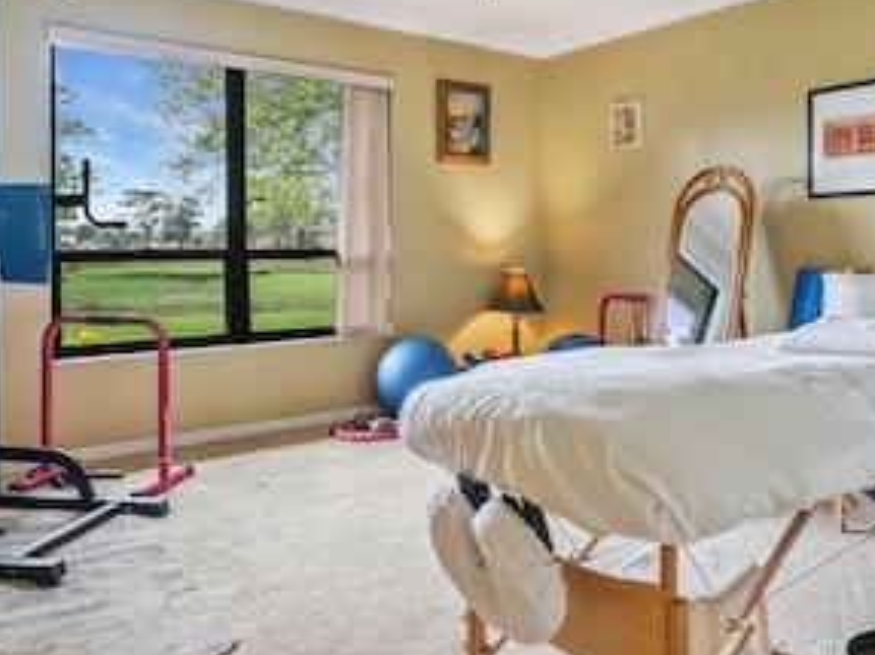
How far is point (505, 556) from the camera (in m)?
1.468
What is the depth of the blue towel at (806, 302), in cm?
383.9
